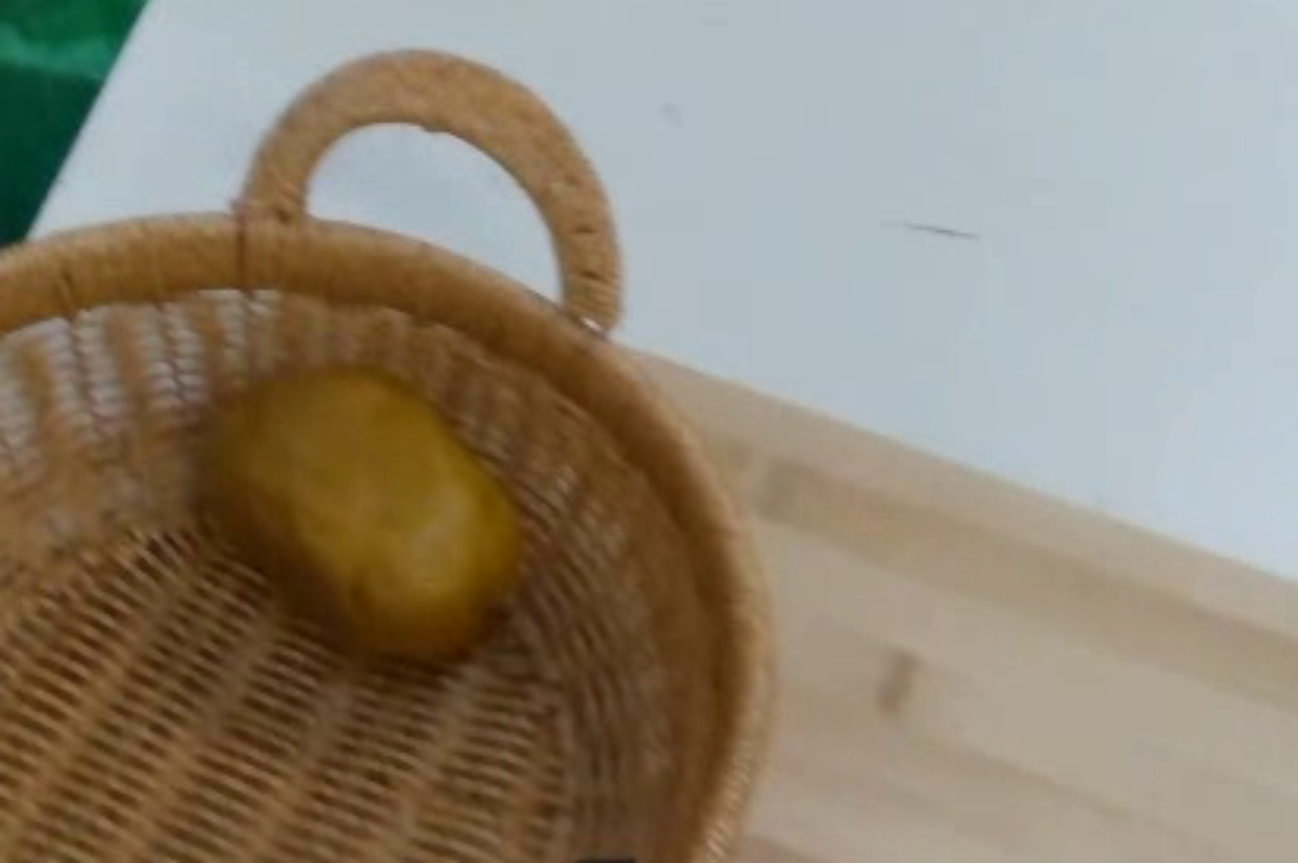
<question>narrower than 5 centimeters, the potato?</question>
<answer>Nope</answer>
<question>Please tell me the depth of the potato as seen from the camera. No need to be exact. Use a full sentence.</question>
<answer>The z-distance from the camera to the potato is 48 centimeters.</answer>
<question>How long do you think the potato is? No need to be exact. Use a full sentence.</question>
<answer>The estimated length of the potato is 9 centimeters.</answer>
